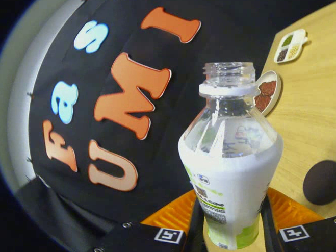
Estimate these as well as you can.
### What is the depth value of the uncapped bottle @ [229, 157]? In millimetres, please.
Roughly 70 millimetres from the viewpoint.

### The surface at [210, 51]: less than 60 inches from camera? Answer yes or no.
yes

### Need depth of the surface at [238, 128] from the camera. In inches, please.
2.9 inches or so.

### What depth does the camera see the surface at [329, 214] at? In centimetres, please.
Looks like 13.4 centimetres.

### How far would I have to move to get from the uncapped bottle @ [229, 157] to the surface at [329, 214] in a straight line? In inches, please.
10.5 inches

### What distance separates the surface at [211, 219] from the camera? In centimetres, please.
Around 10.8 centimetres.

